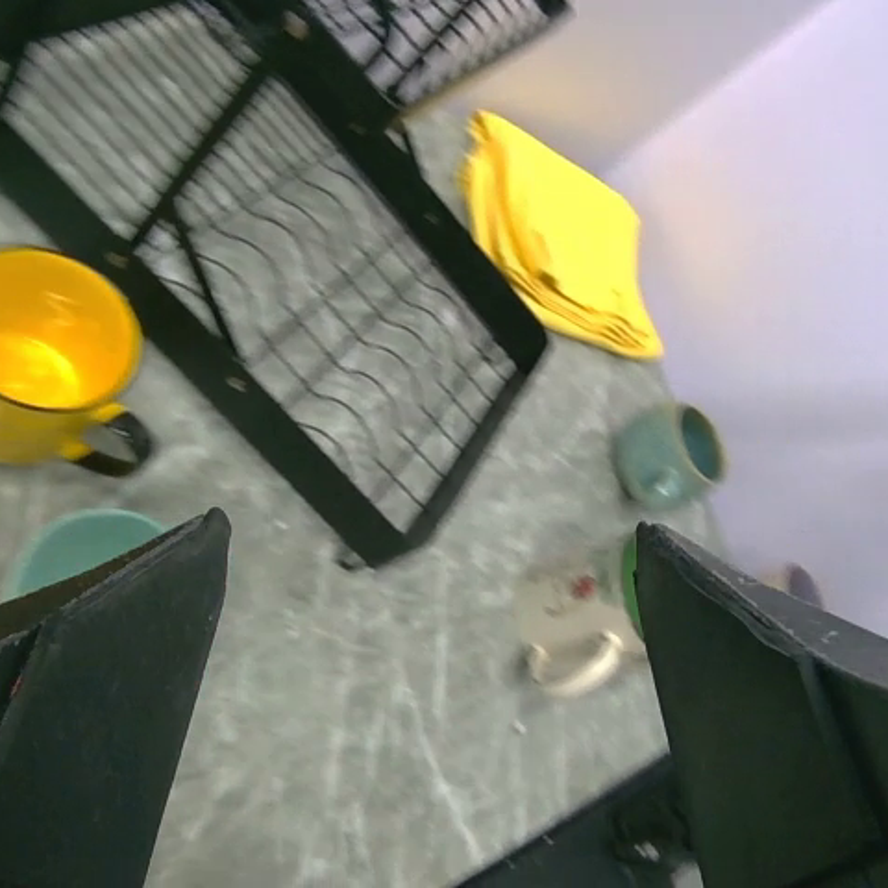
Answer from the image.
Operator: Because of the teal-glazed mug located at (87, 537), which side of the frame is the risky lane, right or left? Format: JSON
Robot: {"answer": "left"}
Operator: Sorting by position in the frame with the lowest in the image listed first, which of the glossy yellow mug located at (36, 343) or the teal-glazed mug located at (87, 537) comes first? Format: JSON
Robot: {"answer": "the teal-glazed mug"}
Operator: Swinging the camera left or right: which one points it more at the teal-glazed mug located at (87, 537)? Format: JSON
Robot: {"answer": "left"}
